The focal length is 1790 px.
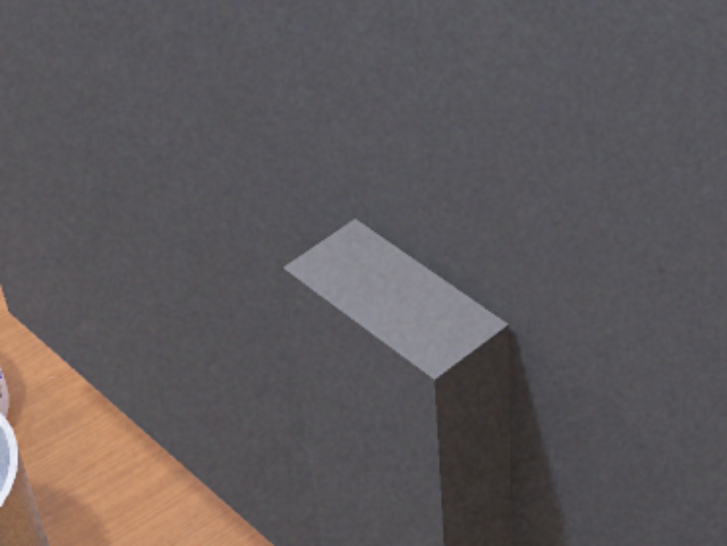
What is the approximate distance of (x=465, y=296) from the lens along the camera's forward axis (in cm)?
44.2

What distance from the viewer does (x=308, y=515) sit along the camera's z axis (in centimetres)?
60.5

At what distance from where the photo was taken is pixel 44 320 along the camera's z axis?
2.334ft

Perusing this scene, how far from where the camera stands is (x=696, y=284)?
372 mm

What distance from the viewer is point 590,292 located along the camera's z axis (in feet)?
1.32

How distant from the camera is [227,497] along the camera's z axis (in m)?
0.66
